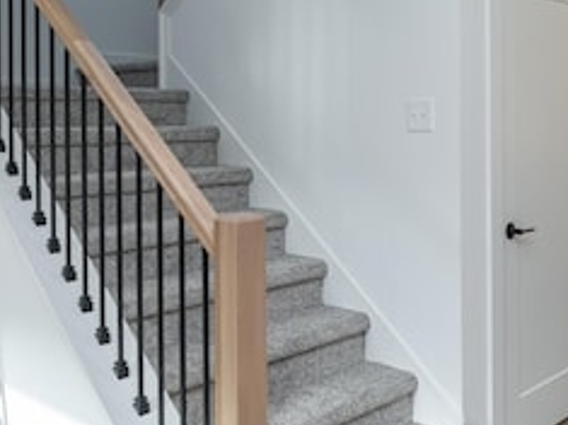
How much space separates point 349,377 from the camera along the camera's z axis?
3007 mm

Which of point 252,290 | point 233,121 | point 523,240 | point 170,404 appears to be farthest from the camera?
point 233,121

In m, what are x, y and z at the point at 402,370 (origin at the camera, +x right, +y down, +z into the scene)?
(0.46, 0.60, 3.03)

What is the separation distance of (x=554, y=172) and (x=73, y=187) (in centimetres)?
194

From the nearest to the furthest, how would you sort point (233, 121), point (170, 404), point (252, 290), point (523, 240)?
1. point (252, 290)
2. point (170, 404)
3. point (523, 240)
4. point (233, 121)

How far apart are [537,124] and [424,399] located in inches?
47.1

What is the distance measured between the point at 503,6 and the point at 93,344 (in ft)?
6.09

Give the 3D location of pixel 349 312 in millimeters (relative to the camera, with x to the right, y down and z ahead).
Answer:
(273, 395, 3187)

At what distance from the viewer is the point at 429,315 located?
115 inches

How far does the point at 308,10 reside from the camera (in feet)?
10.8

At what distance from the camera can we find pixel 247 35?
11.9ft

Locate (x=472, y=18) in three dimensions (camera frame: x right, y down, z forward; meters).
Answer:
(0.68, -0.71, 2.73)

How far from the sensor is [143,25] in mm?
5352

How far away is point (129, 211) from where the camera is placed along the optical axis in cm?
341

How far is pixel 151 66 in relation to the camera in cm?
445

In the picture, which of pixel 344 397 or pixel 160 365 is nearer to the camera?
pixel 160 365

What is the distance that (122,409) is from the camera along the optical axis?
2.41 metres

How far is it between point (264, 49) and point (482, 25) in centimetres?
112

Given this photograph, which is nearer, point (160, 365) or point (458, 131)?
point (160, 365)

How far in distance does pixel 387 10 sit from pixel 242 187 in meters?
1.10

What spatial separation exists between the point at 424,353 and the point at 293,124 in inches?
44.5

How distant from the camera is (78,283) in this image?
2.70 metres
